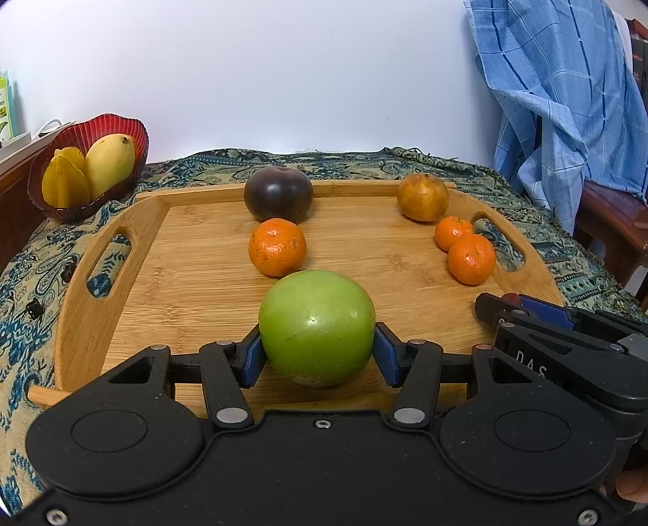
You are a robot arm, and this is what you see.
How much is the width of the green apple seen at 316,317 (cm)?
4.9 cm
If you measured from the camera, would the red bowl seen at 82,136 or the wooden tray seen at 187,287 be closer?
The wooden tray
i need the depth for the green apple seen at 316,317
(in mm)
117 mm
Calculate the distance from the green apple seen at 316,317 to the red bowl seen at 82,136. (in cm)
55.3 cm
